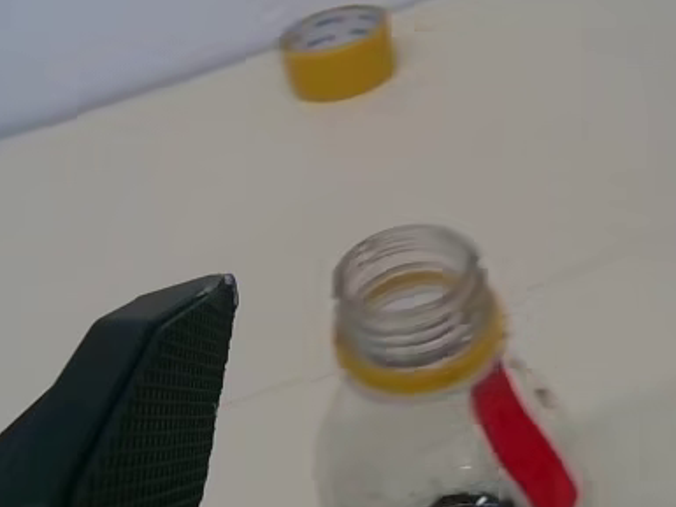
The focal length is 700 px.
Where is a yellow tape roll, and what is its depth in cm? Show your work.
Position in the image: (338, 53)
Edges: (286, 65), (390, 42)
Span in pixels = sqrt((390 - 286)^2 + (65 - 42)^2) = 107 px
True span: about 8.3 cm
Distance from the camera = focal length * true span / span in pixels = 700 * 8.3 / 107 = 54.3 cm
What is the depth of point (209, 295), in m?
0.092
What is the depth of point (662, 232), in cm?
32.7
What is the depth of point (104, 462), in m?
0.062
